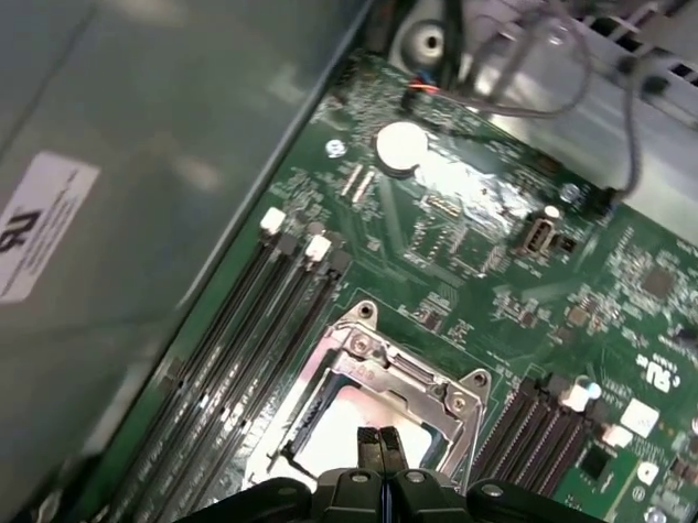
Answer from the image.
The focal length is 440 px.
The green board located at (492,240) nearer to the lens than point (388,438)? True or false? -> False.
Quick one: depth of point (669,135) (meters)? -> 0.197 m.
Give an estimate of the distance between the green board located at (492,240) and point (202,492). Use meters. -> 0.160 m.
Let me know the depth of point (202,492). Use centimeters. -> 17.8 cm.
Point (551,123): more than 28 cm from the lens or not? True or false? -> False.
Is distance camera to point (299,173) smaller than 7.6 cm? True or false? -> False.
